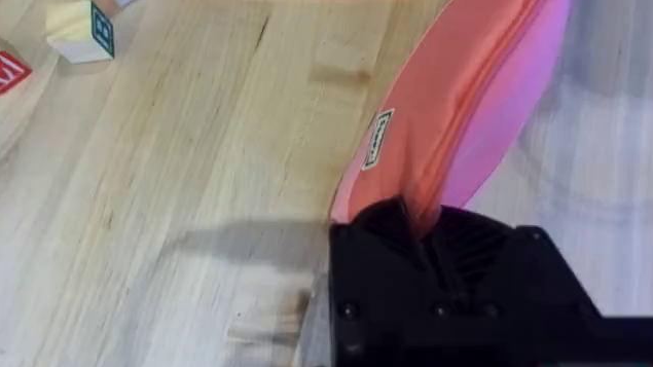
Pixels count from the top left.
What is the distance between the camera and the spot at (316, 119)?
10.9 in.
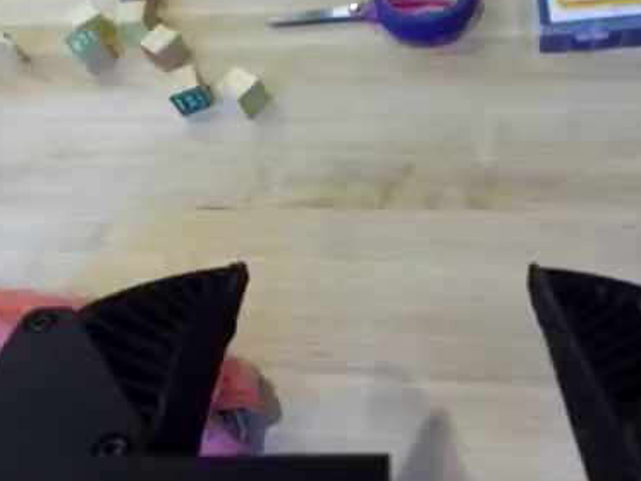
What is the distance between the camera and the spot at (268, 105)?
23.0 in.
